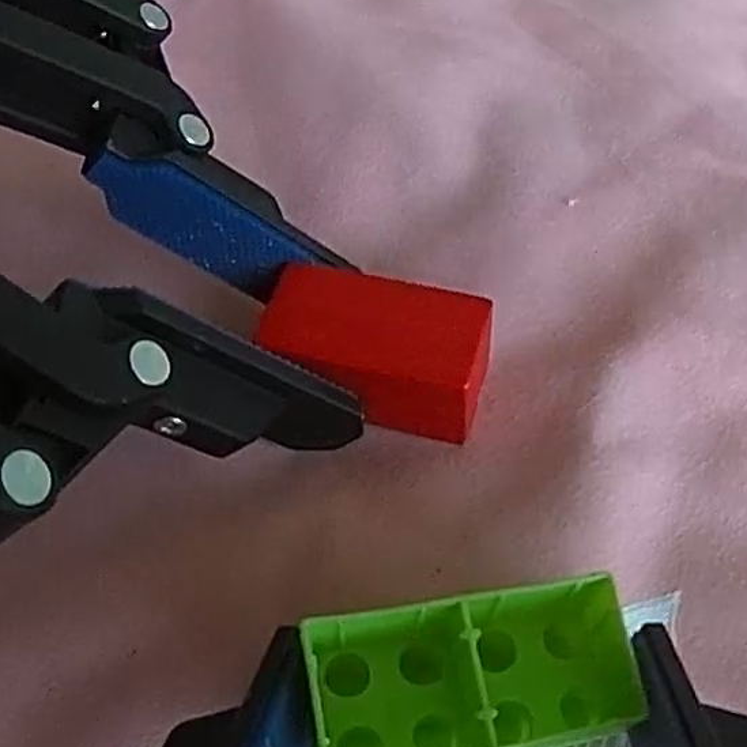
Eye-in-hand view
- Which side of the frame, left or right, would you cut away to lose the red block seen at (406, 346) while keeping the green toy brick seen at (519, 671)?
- Left
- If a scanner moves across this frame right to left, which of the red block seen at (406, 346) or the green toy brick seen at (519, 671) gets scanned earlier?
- The green toy brick
